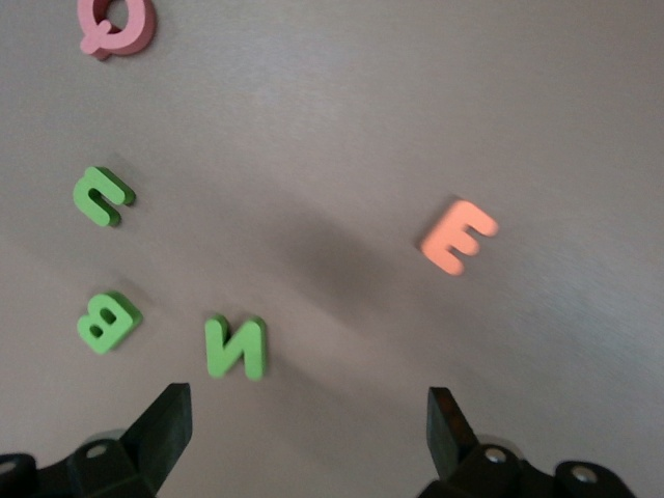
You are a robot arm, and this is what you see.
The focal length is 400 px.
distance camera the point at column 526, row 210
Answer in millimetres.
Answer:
The point at column 526, row 210 sits about 187mm away.
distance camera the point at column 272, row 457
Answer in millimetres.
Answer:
The point at column 272, row 457 sits about 227mm away.
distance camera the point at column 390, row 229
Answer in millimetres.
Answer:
The point at column 390, row 229 sits about 196mm away.
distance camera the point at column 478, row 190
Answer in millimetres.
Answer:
The point at column 478, row 190 sits about 188mm away.
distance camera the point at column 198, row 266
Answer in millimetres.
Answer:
The point at column 198, row 266 sits about 210mm away.
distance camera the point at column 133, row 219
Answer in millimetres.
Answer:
The point at column 133, row 219 sits about 209mm away.
